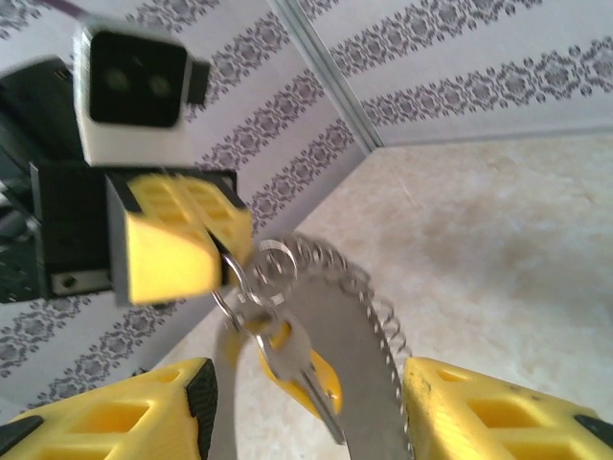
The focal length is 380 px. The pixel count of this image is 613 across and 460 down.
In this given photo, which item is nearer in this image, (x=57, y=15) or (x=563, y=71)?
(x=563, y=71)

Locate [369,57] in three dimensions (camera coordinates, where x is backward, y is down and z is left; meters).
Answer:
(-0.741, -0.350, -0.123)

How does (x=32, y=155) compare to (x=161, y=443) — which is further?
(x=32, y=155)

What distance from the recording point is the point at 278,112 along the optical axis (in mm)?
825

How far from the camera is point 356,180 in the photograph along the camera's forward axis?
823 millimetres

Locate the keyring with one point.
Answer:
(285, 351)

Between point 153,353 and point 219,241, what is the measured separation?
746 mm

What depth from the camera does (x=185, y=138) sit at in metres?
0.195

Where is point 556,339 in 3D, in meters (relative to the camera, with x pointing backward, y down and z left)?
(-0.322, 0.091, -0.216)

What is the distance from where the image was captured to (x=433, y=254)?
0.498 meters

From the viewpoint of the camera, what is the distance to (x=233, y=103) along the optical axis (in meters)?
0.779

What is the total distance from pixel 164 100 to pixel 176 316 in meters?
0.690

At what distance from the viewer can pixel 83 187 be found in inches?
6.60

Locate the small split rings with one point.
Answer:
(261, 273)

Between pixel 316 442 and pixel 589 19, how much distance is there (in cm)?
56.3

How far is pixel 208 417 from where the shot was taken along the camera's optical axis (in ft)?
0.294

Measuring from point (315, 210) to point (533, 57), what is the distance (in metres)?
0.479

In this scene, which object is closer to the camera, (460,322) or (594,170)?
(460,322)

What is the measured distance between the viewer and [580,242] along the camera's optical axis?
1.237 feet
